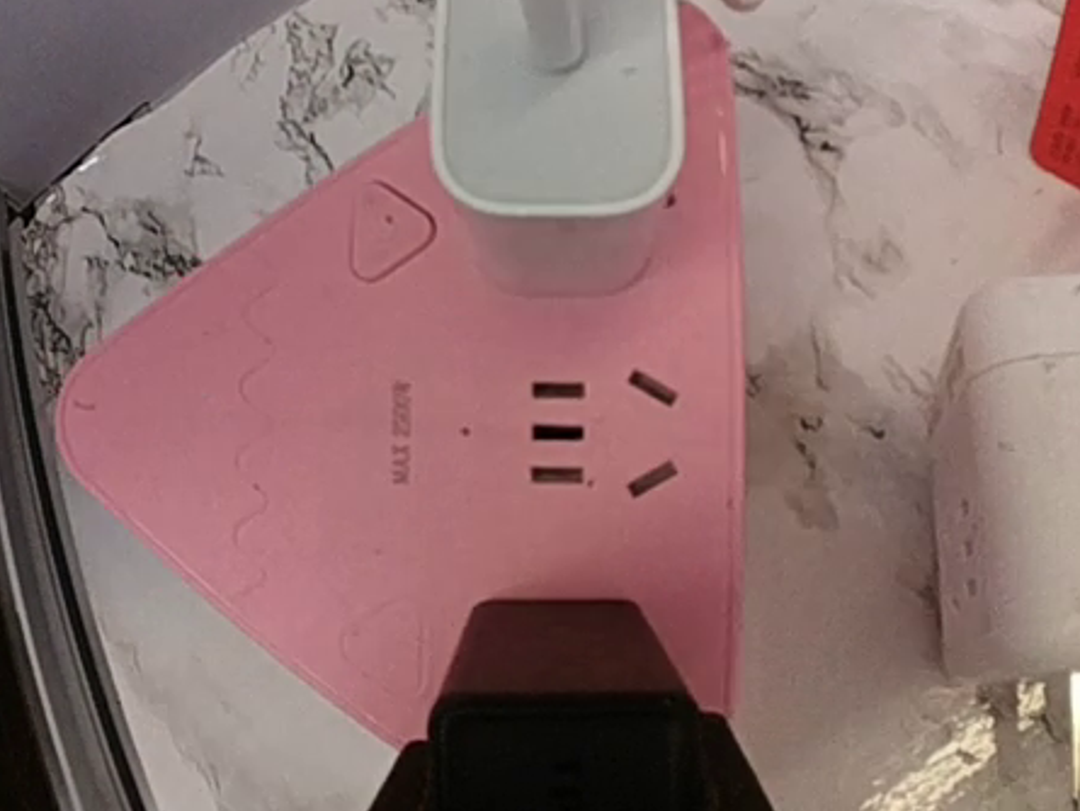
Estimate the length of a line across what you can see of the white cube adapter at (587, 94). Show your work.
Actual size ≈ 2.8 cm
Endpoints: (433, 94), (680, 94)
Size in the image = 680 - 433 = 247 px
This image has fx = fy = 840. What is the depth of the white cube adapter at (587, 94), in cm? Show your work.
Distance from the camera = focal length · actual size / size in the image = 840 · 2.8 / 247 = 9.5 cm
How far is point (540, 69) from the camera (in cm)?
9.1
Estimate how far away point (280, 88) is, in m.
0.27
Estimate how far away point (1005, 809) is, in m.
0.12
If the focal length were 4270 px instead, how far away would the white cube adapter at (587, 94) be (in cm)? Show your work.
Distance from the camera = focal length · actual size / size in the image = 4270 · 2.8 / 247 = 48.4 cm
